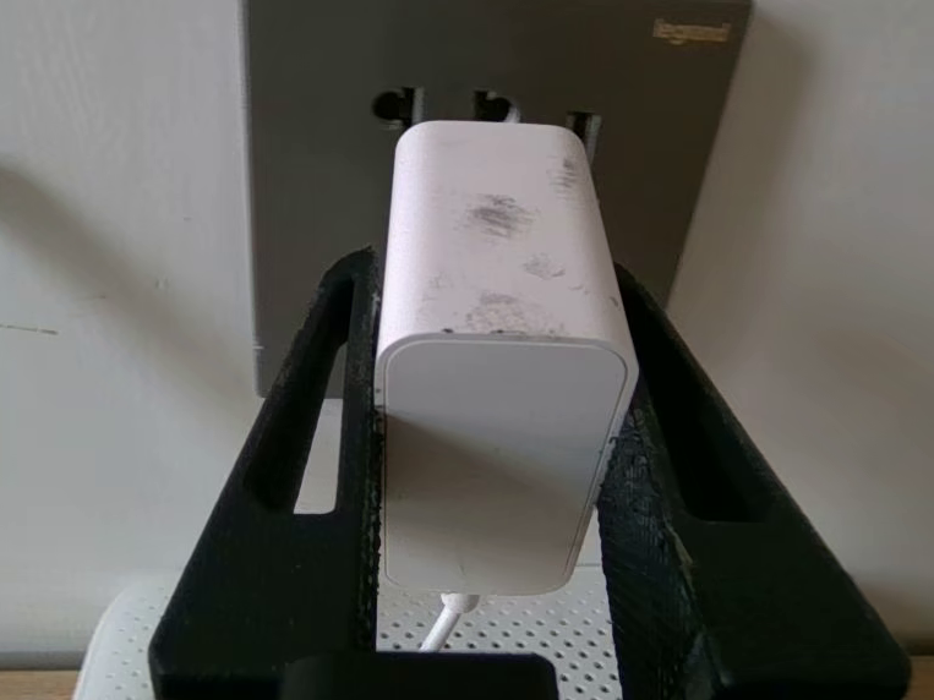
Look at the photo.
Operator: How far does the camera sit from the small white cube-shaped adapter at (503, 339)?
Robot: 3.6 in.
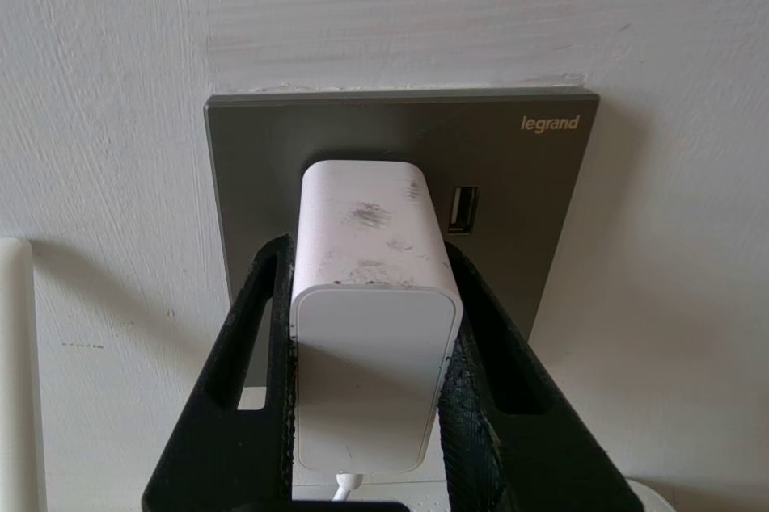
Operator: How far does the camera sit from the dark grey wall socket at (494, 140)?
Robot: 4.7 in.
